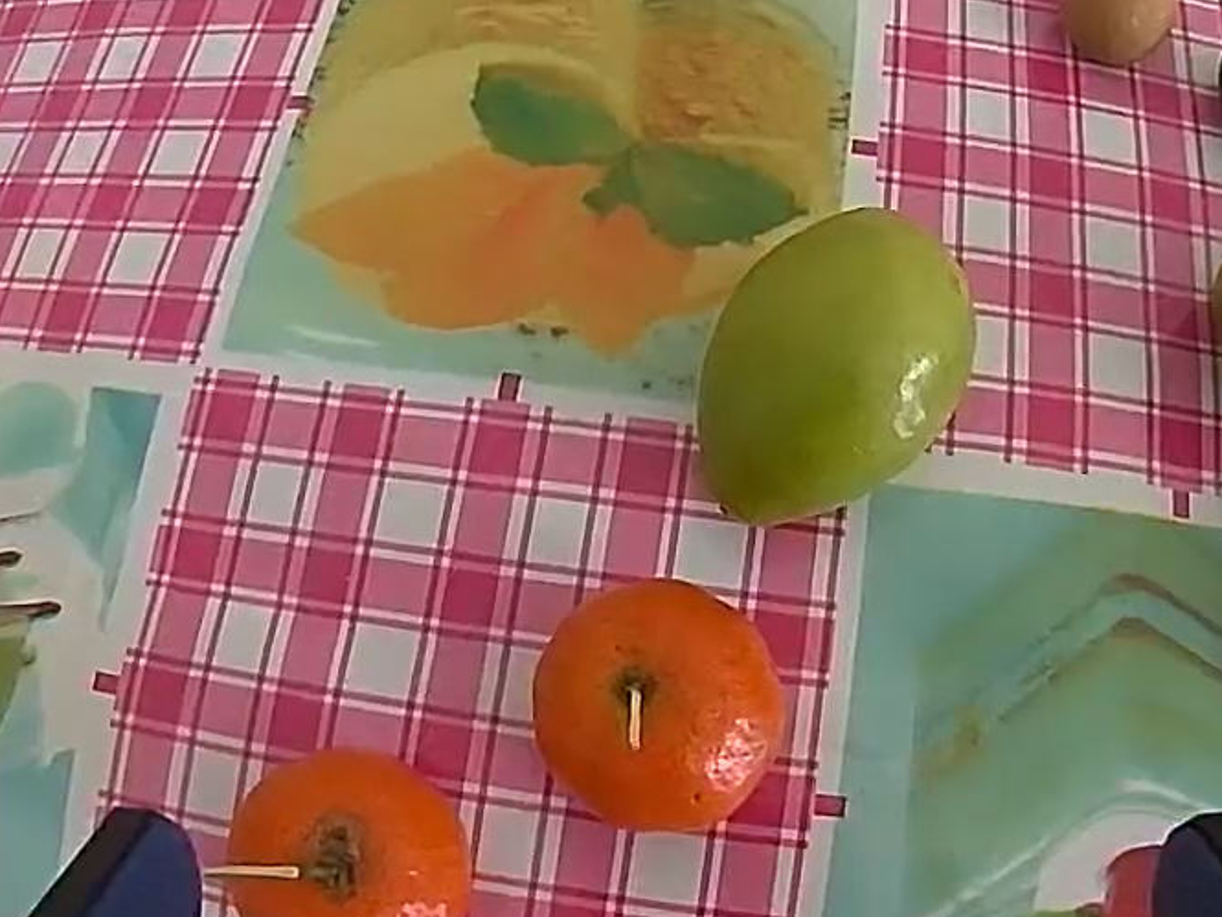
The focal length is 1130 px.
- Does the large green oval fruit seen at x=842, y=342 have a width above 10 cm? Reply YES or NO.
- NO
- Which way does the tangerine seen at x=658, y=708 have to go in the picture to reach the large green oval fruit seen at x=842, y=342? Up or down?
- up
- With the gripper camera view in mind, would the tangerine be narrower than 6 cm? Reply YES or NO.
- YES
